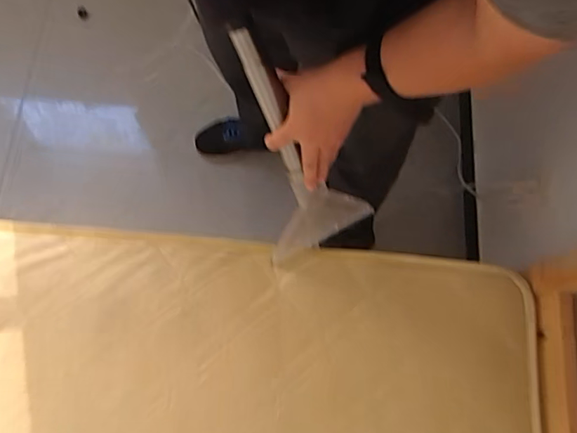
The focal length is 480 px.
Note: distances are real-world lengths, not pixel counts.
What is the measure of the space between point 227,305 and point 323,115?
1.166ft

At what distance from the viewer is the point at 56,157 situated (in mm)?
1265

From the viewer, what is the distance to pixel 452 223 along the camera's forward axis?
1.197 meters

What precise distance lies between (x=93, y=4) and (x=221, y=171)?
60.9 cm

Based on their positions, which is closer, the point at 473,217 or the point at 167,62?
the point at 473,217

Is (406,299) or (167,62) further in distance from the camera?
(167,62)

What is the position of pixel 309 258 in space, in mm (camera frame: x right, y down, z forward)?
(33, 66, 766)

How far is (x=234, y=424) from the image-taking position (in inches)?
27.23

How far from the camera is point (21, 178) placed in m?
1.235

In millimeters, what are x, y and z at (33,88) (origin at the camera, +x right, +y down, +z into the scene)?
(-691, -347, 1307)

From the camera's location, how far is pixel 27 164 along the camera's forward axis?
49.28 inches

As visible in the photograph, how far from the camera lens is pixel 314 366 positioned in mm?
727

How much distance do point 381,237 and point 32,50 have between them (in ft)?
3.524

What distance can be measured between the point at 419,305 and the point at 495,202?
0.323 m

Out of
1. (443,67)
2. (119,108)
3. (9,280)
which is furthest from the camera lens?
(119,108)

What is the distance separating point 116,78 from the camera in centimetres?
133.6

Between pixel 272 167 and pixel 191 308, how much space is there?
0.563 m

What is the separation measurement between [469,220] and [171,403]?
833 millimetres

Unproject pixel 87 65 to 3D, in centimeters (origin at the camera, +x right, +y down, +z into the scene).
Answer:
(-55.8, -41.9, 133.8)

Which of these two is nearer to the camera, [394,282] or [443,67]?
[443,67]

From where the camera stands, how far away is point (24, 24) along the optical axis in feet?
4.487

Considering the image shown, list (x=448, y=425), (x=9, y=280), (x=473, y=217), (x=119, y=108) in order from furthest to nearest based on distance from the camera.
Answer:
(x=119, y=108)
(x=473, y=217)
(x=9, y=280)
(x=448, y=425)

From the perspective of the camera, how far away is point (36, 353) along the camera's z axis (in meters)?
0.722
